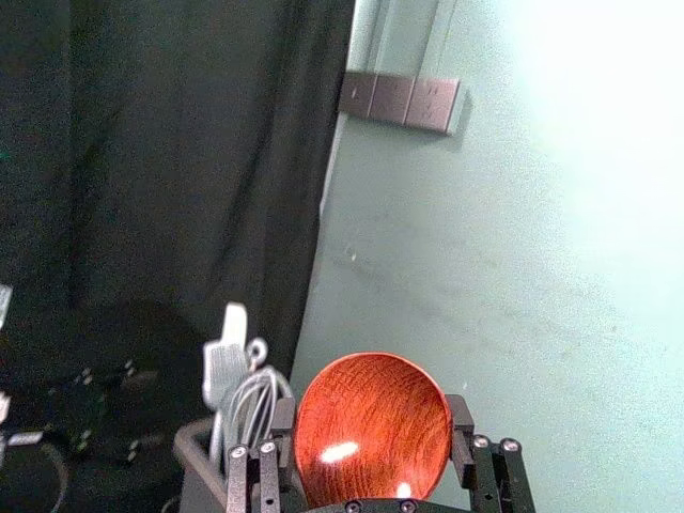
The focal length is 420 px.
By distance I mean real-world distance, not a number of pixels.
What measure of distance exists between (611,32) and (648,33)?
0.044 m

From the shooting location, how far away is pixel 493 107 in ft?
2.330

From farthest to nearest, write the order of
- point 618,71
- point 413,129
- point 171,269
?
point 171,269
point 413,129
point 618,71

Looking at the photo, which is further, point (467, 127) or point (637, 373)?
point (467, 127)

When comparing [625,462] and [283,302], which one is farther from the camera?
[283,302]

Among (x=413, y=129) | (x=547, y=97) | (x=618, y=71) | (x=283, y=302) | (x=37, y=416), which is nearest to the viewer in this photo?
(x=37, y=416)

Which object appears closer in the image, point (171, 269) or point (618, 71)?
point (618, 71)

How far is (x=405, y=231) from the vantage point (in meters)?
0.840

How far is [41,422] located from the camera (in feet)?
1.217

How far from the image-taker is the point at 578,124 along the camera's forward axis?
2.068 feet

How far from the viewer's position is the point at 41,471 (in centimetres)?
45.1

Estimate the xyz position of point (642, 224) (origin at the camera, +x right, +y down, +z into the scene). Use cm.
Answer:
(42.7, -4.6, 59.0)

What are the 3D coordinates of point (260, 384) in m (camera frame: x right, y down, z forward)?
(-0.059, 0.092, 0.306)

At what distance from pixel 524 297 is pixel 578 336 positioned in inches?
3.87

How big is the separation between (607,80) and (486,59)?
19.3 cm

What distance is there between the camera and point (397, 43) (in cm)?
81.9

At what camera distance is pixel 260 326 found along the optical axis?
1.020 meters

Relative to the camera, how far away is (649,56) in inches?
22.44

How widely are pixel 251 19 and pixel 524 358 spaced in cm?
77.9

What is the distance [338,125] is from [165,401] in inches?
25.08

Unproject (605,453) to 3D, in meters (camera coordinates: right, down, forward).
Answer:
(0.404, 0.300, 0.638)

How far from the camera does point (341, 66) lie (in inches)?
33.79

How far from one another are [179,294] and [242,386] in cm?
66.7
